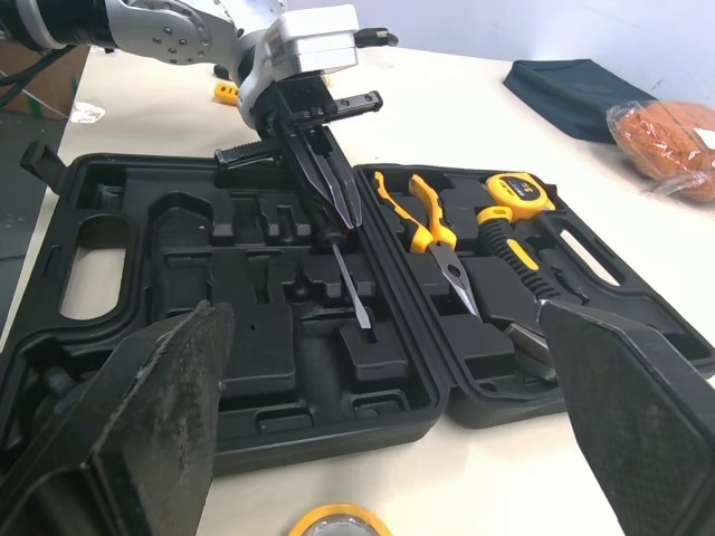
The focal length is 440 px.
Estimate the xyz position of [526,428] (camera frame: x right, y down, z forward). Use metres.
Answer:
(0.094, 0.088, 0.239)

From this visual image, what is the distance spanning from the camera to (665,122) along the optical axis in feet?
1.780

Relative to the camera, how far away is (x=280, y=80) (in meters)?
0.278

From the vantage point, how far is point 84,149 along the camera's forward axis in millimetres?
347

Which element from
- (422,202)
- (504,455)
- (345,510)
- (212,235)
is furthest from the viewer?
(422,202)

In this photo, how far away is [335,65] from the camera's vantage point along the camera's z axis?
24.7 centimetres

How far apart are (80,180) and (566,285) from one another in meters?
0.339

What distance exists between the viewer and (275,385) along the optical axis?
21.0 cm

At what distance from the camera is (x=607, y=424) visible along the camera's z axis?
2.91 inches

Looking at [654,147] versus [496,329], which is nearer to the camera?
[496,329]

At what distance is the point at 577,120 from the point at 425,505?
611mm

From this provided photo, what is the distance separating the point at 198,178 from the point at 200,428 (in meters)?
0.274

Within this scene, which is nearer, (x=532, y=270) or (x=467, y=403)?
(x=467, y=403)

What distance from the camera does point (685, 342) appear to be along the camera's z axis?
290 mm

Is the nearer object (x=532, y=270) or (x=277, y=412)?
(x=277, y=412)

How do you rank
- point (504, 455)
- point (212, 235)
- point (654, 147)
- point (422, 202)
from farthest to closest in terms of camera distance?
point (654, 147) > point (422, 202) > point (212, 235) > point (504, 455)

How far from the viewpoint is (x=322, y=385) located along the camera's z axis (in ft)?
0.721

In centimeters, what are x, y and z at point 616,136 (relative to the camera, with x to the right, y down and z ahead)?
(34.4, -17.2, 57.4)

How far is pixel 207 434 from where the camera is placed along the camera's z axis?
8.0 cm

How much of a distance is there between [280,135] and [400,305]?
0.140m

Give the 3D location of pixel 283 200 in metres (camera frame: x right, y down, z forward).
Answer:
(-0.052, -0.048, 0.316)

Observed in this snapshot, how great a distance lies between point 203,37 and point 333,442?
0.923ft

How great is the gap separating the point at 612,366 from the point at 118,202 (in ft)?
1.011
